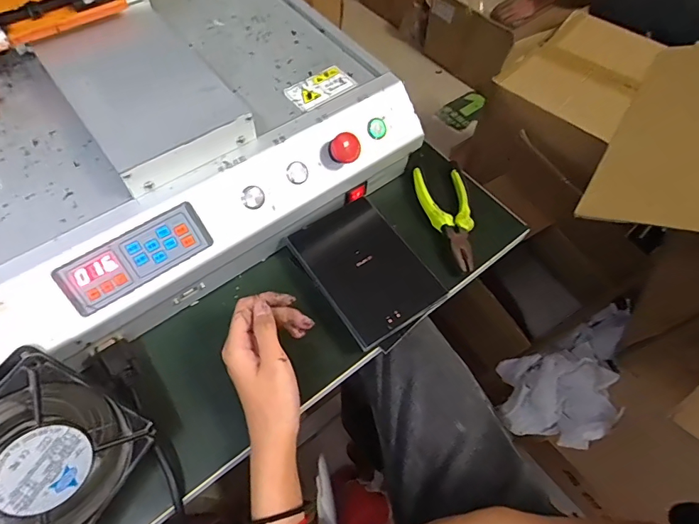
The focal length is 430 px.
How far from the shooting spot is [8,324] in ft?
1.053

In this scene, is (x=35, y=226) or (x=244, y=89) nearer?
(x=35, y=226)

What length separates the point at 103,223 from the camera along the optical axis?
0.350m

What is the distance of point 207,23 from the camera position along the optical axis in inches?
19.26

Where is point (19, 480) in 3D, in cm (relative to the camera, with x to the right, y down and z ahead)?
(-22.3, 14.8, 29.1)

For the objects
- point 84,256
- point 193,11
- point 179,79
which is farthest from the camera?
point 193,11

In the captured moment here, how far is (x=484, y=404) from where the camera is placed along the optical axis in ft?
1.759

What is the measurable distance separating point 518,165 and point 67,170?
776 millimetres

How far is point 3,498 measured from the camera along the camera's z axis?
285 mm

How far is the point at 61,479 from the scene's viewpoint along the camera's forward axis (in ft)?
1.016

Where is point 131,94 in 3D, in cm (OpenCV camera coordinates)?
(-19.4, -14.9, 38.3)

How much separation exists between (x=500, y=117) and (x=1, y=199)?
86.7 cm

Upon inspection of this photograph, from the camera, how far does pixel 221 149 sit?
38.9cm

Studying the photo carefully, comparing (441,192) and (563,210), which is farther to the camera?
(563,210)

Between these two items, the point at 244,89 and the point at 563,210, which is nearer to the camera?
the point at 244,89

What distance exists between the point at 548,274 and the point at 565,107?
1.214 feet

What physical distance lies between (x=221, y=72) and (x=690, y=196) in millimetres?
626

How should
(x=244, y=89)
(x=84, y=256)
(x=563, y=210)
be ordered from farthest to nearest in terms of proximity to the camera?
1. (x=563, y=210)
2. (x=244, y=89)
3. (x=84, y=256)

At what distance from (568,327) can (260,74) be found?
0.814 meters

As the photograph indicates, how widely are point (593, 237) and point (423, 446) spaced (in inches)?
22.48

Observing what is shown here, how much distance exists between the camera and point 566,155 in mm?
926

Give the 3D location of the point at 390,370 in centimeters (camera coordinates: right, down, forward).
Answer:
(5.0, 13.4, 53.0)

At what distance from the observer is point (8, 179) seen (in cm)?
36.5
